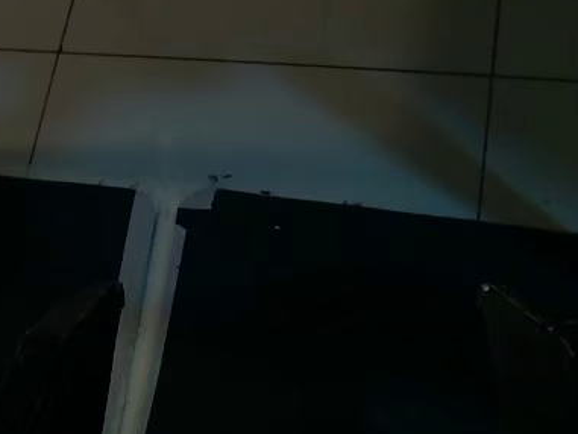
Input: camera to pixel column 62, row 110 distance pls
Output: The distance from the camera to pixel column 62, row 110 is 0.826 m.
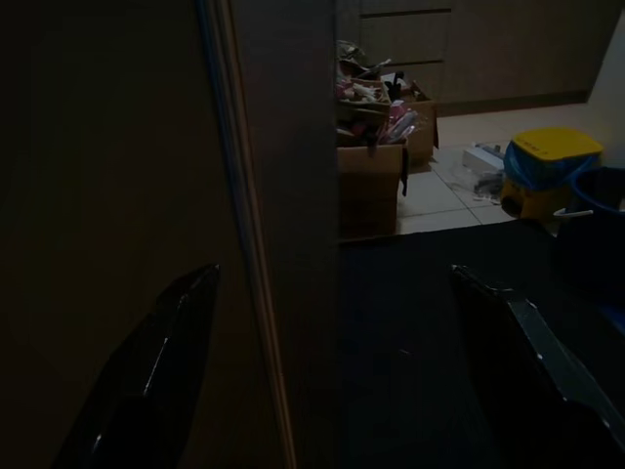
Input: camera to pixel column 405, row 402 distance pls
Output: The distance from the camera to pixel column 405, row 402 is 0.900 m.
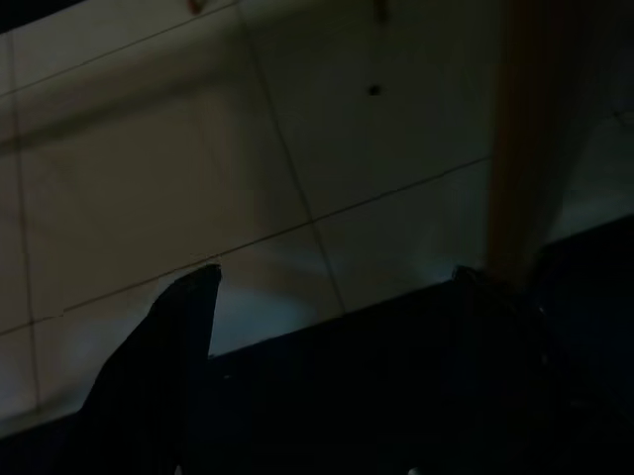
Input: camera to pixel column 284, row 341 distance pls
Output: The distance from the camera to pixel column 284, row 341 is 0.691 m.
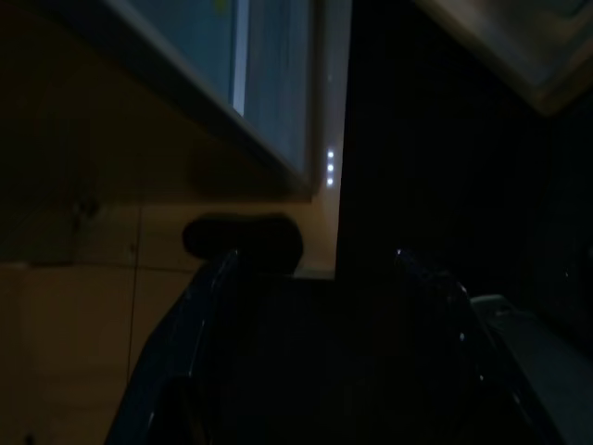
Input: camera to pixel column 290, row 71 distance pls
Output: The distance from the camera to pixel column 290, row 71 is 0.540 m.
